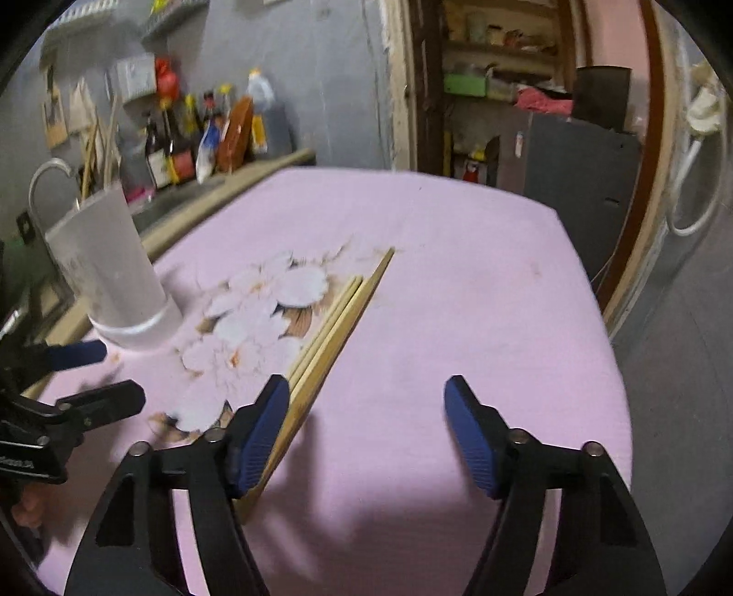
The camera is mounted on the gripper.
The spot at (388,151) closer than the dark cabinet @ (577,182)?
Yes
the spot at (185,206) or the spot at (367,256) nearer to camera
spot at (367,256)
Could you check if the spot at (581,438) is closer to the camera than 30 centimetres?
Yes
What distance separates the spot at (166,311) from the dark cabinet @ (577,182), in cm? Round it.
114
what depth is the spot at (285,324) at
Use cm. Round it.
19
From where this photo was taken, how far away is the spot at (288,219), in cm? Round it.
31
